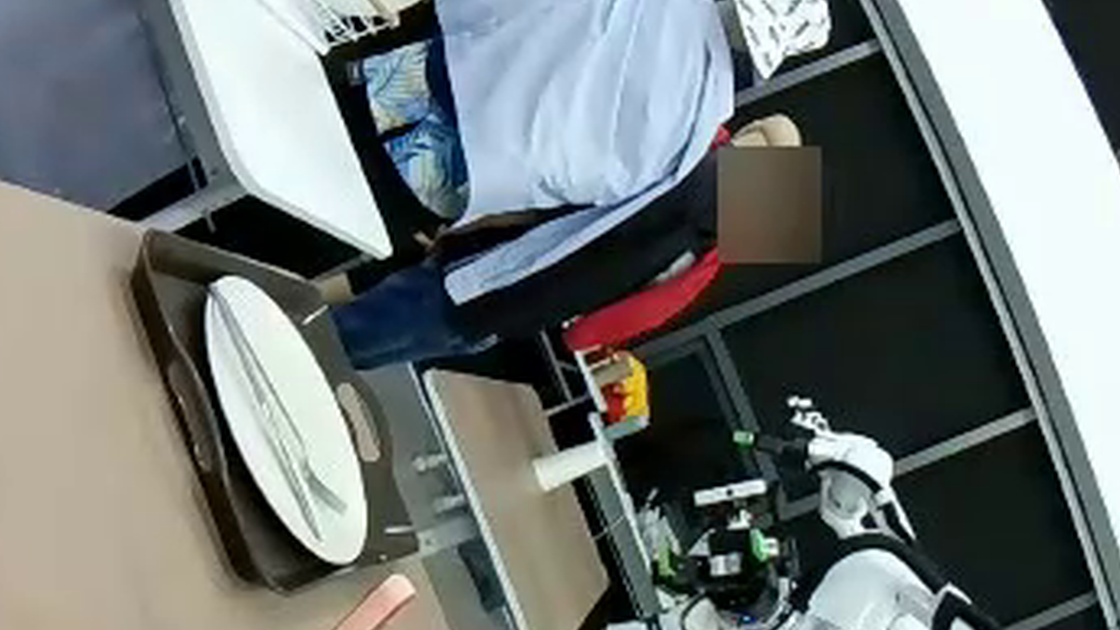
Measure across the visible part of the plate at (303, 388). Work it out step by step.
Actual span ≈ 25.0 cm
Edges: (229, 280), (342, 563)
Span in the image = sqrt((342 - 229)^2 + (563 - 280)^2) = 305 px
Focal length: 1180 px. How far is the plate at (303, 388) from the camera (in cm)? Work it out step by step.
Distance = focal length * actual span / span in the image = 1180 * 25.0 / 305 = 96.7 cm
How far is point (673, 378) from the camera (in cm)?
440.8
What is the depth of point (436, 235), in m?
2.199
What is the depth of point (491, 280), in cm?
215.6
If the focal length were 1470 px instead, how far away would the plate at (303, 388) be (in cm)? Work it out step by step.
Distance = focal length * actual span / span in the image = 1470 * 25.0 / 305 = 120.5 cm
